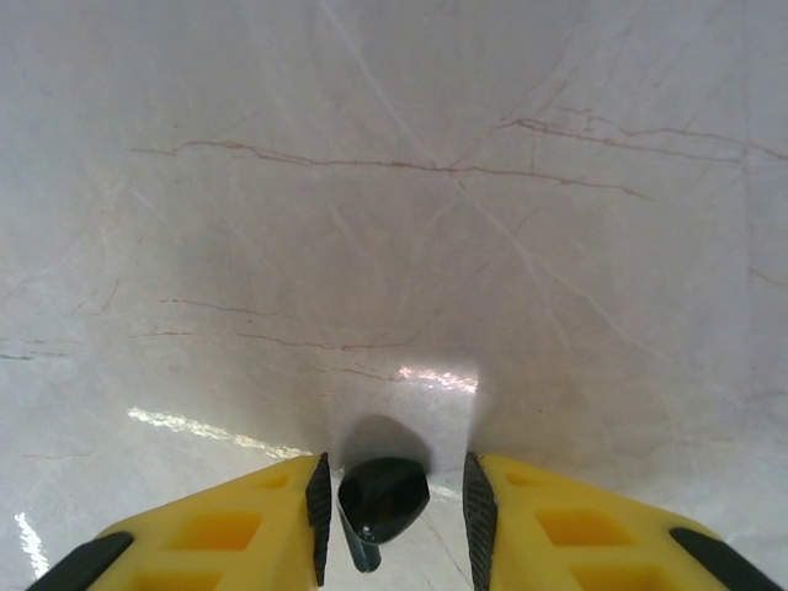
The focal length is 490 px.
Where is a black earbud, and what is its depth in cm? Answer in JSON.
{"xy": [384, 493], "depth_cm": 8.8}
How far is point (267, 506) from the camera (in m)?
0.07
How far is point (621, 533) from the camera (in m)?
0.06
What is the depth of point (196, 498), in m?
0.07
